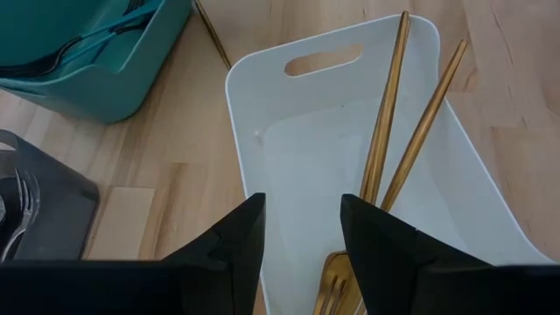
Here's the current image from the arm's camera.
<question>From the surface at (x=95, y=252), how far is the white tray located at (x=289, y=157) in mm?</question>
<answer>177 mm</answer>
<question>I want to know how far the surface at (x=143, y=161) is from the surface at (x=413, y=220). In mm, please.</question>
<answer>234 mm</answer>
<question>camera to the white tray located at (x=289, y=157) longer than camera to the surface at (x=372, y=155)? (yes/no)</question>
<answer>Yes</answer>
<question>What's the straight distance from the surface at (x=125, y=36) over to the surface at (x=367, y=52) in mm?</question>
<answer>271 mm</answer>
